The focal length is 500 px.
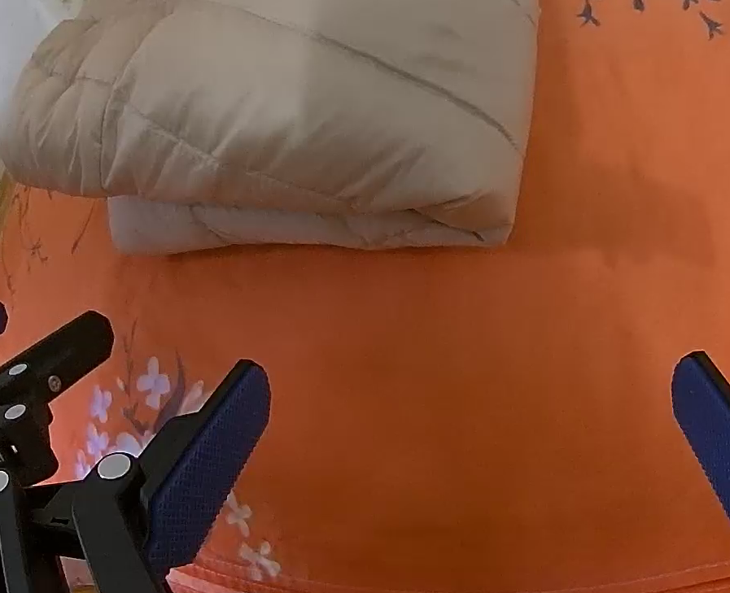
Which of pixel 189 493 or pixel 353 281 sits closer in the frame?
pixel 189 493

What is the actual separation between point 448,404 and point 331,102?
11.4cm

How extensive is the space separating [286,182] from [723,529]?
0.665 feet

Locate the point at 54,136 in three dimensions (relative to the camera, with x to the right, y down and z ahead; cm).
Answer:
(-13.5, -6.1, 17.2)

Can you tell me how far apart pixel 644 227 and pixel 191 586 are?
0.26 meters

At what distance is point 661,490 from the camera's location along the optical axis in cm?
14.3

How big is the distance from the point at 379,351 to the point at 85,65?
173 mm

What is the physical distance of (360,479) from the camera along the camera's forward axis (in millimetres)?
183

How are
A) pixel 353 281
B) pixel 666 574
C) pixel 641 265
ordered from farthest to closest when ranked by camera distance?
pixel 353 281 > pixel 641 265 > pixel 666 574

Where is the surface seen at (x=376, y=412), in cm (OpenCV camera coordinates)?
(0.3, 4.5, 18.9)

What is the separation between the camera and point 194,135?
0.537 ft

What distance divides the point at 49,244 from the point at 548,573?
1.201 ft

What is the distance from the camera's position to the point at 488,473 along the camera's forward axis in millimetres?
167

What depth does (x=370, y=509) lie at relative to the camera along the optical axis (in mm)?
178

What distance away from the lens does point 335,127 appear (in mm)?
153

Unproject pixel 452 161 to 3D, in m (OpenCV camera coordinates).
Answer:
(0.028, -0.044, 0.157)

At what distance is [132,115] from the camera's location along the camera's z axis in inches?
6.49

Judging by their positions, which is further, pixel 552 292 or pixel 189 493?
pixel 552 292

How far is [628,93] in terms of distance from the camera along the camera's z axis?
18.8 centimetres

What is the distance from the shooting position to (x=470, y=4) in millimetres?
154

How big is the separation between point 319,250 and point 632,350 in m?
0.14

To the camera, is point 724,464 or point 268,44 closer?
point 724,464

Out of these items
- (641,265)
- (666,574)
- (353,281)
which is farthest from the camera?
(353,281)
